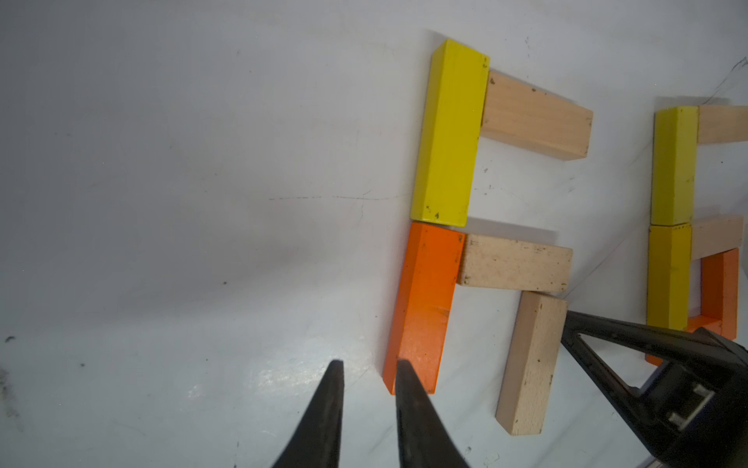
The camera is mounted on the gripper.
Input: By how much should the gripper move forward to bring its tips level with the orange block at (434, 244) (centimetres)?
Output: Around 6.1 centimetres
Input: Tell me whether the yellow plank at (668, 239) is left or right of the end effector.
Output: Right
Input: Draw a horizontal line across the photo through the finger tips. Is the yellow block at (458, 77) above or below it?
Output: Above
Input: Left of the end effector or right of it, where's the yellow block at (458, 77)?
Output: Right
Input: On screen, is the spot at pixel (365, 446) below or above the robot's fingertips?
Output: Below
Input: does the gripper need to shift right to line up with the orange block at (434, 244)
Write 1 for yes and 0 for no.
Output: 1
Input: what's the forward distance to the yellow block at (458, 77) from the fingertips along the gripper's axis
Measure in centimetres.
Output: Around 9.3 centimetres
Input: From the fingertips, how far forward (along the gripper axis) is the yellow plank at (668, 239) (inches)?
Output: Around 4.9 inches
